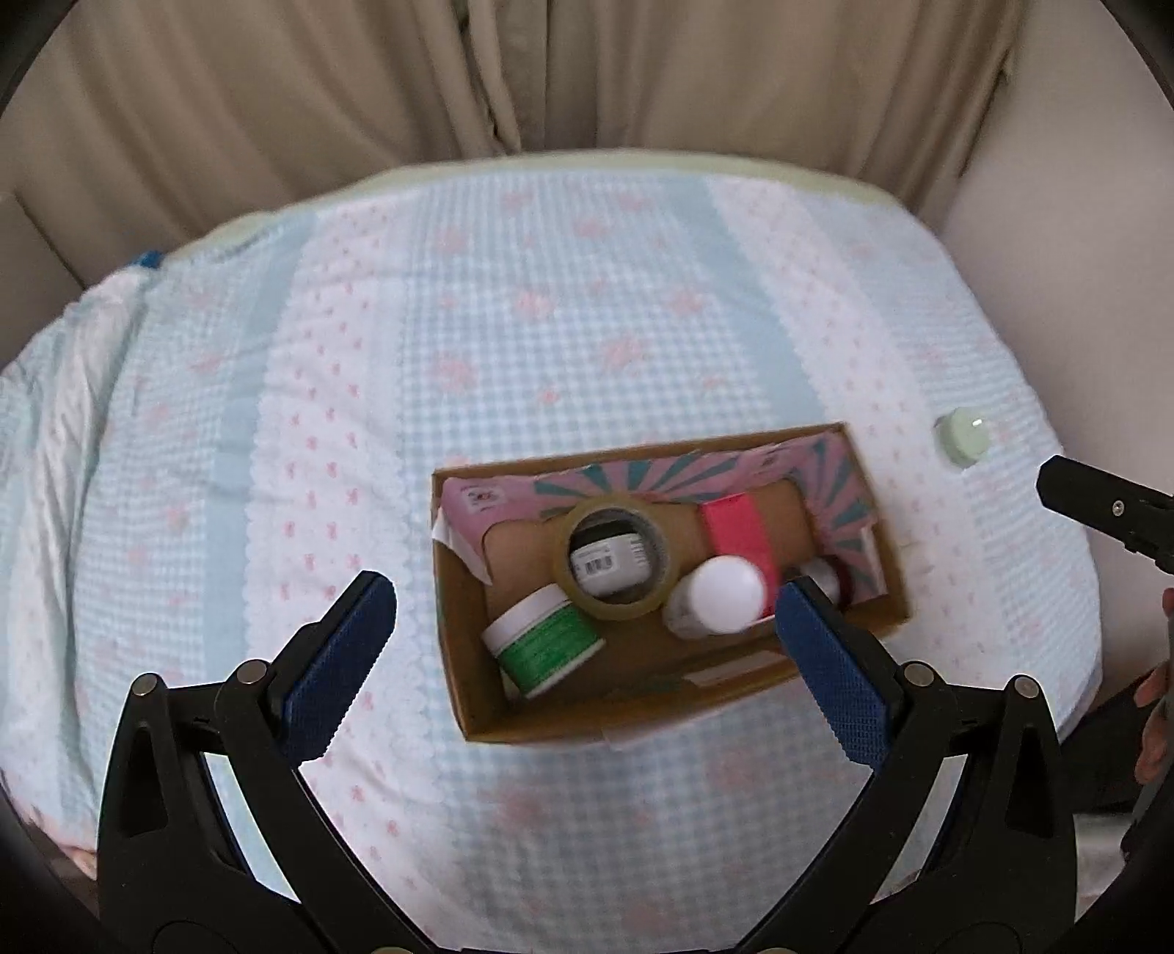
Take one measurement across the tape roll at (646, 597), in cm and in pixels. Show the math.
True size ≈ 9.2 cm
Edge pixels: (577, 506), (647, 613)
Apparent size = sqrt((647 - 577)^2 + (613 - 506)^2) = 128 px
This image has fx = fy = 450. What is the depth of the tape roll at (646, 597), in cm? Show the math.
Depth = focal length * true size / apparent size = 450 * 9.2 / 128 = 32.3 cm
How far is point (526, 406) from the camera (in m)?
0.429
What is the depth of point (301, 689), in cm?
6.2
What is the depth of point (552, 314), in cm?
47.5
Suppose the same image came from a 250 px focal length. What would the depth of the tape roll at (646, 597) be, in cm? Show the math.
Depth = focal length * true size / apparent size = 250 * 9.2 / 128 = 18.0 cm
